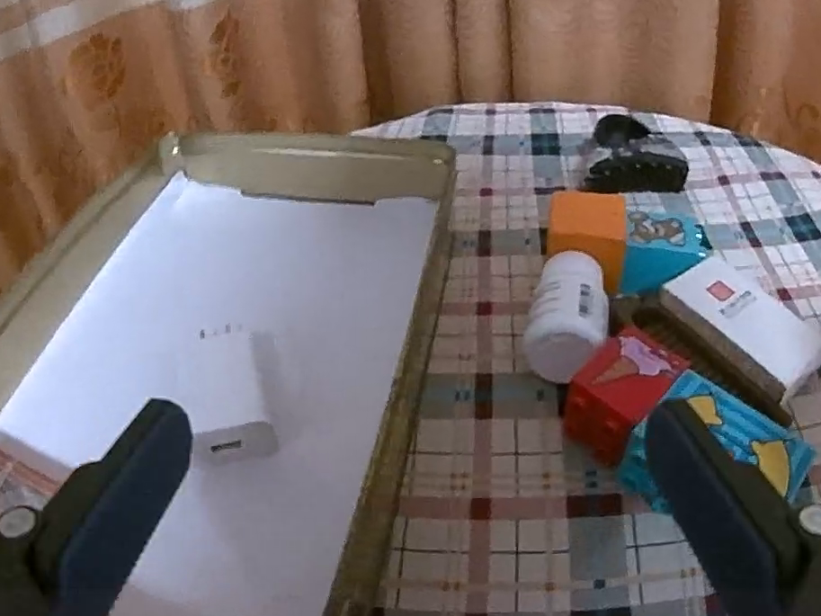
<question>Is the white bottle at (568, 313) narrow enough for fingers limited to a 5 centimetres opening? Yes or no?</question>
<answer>yes</answer>
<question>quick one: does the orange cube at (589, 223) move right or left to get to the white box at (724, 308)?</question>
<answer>right</answer>
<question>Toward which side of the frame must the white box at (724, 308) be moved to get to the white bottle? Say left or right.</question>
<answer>left</answer>
